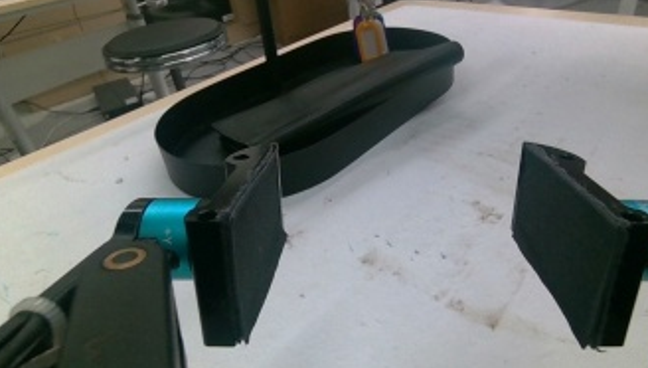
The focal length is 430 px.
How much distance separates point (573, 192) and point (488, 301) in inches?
4.97

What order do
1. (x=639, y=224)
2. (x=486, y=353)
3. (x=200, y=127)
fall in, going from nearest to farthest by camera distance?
(x=639, y=224)
(x=486, y=353)
(x=200, y=127)

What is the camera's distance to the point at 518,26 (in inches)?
20.07

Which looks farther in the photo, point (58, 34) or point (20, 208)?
point (58, 34)

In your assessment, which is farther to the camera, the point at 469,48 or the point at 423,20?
the point at 423,20

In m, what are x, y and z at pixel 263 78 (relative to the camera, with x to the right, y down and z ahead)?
(-0.056, -0.101, 0.412)

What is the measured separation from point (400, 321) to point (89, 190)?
0.820 feet

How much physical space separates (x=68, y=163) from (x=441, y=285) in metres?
0.32

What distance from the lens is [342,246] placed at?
0.24m

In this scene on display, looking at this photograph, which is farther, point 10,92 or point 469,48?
point 10,92

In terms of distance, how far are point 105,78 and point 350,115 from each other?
2.30 m

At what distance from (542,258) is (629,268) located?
28mm

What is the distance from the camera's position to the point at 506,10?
1.886ft

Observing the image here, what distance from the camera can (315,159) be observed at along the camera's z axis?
10.96 inches

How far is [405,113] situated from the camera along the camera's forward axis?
0.34 m

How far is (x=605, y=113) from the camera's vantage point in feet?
1.03

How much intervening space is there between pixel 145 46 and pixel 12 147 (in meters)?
1.00

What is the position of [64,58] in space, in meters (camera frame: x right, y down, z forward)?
(-1.005, -0.491, 1.738)

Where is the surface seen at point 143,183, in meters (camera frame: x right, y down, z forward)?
(-0.130, -0.001, 0.324)

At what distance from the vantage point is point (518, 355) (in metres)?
0.17

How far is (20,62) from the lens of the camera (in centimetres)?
160.7

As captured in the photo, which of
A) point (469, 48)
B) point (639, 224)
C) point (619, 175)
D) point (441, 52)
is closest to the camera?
point (639, 224)

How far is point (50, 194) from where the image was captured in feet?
1.08
